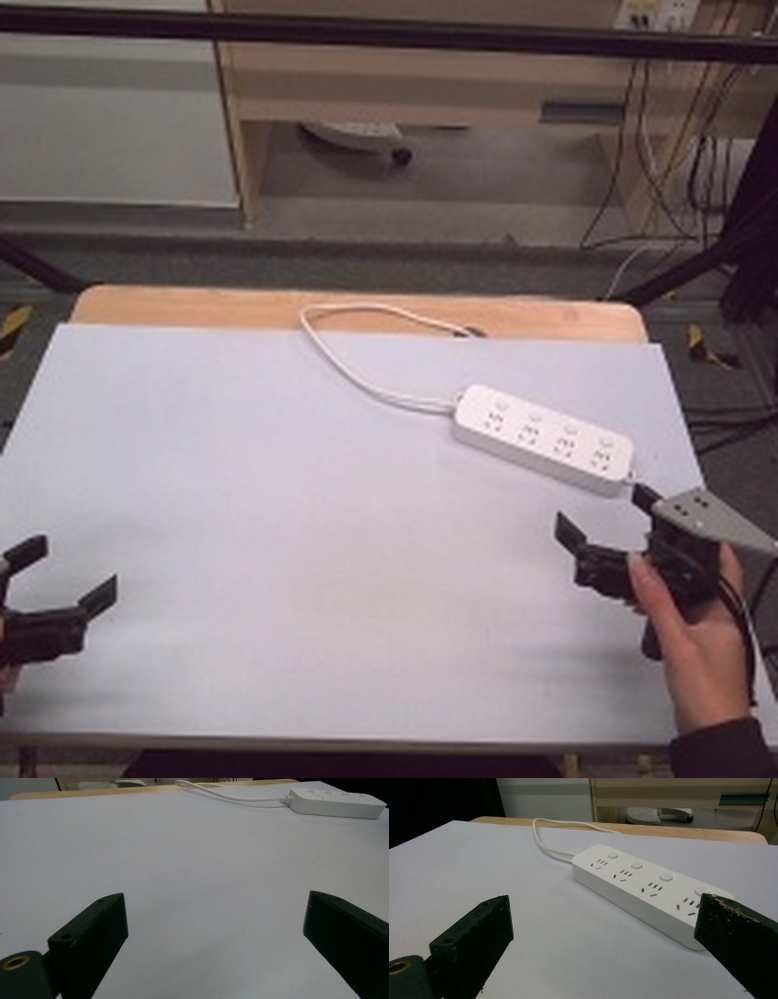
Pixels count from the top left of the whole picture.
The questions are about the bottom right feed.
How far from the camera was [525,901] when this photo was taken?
0.28 m

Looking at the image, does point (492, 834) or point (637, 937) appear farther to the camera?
point (492, 834)

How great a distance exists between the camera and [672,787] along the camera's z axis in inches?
50.40

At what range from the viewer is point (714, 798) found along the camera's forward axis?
1222 mm

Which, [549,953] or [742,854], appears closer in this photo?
[549,953]

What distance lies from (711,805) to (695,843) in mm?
1173

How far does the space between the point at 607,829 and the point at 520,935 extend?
13.64 inches

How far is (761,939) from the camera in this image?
0.06m

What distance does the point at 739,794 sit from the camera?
3.825 ft

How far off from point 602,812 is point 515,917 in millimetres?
1501

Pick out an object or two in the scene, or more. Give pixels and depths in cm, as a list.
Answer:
- strip (645, 886): 23.4 cm

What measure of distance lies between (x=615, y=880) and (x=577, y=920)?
68mm

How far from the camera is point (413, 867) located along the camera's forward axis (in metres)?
0.40

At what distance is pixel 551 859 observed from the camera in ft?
1.21

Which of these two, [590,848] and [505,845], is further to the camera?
[505,845]

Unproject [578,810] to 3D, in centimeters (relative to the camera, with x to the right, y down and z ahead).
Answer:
(-3.6, -59.3, 152.6)

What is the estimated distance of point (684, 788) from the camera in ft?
4.12

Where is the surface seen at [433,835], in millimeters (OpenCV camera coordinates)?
(-410, -144, 542)
